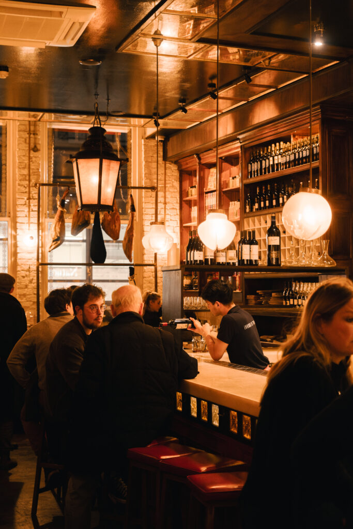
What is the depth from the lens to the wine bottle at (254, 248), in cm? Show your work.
Edge pixels: (253, 230), (254, 265)
Real size parallel to the image plane ~ 33.9 cm
Size in pixels = sqrt((254 - 253)**2 + (265 - 230)**2) = 35 px
Focal length ~ 610 px
Depth = focal length * real size / size in pixels = 610 * 33.9 / 35 = 590.8 cm
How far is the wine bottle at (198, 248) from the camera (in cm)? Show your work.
Edge pixels: (197, 235), (197, 264)
Real size parallel to the image plane ~ 28.5 cm
Size in pixels = 264 - 235 = 29 px
Depth = focal length * real size / size in pixels = 610 * 28.5 / 29 = 599.5 cm
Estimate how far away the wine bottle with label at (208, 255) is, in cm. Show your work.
Edge pixels: (206, 246), (206, 265)
Real size parallel to the image plane ~ 17.3 cm
Size in pixels = 265 - 246 = 19 px
Depth = focal length * real size / size in pixels = 610 * 17.3 / 19 = 555.4 cm
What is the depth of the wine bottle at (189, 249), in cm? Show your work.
Edge pixels: (190, 230), (187, 264)
Real size parallel to the image plane ~ 36.3 cm
Size in pixels = sqrt((190 - 187)**2 + (264 - 230)**2) = 34 px
Depth = focal length * real size / size in pixels = 610 * 36.3 / 34 = 651.3 cm
